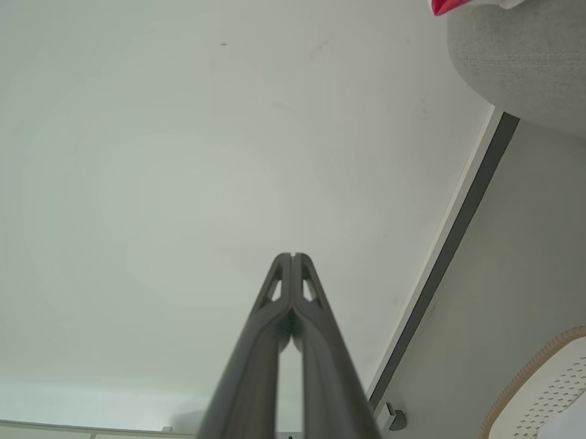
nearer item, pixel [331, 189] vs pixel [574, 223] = pixel [574, 223]
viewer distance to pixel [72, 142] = 0.58 m
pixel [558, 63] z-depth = 0.20 m
